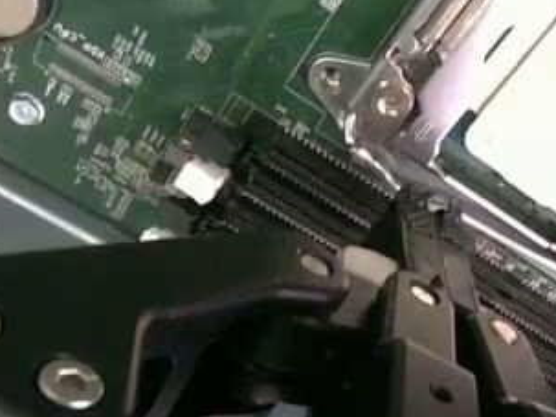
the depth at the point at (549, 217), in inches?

~6.4 inches.

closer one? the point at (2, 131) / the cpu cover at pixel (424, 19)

The cpu cover at pixel (424, 19).

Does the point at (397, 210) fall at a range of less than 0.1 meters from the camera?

No.

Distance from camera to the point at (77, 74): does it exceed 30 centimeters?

No.

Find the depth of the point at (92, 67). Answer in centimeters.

~16.6 centimeters.

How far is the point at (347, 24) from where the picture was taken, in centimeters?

~15.2 centimeters.

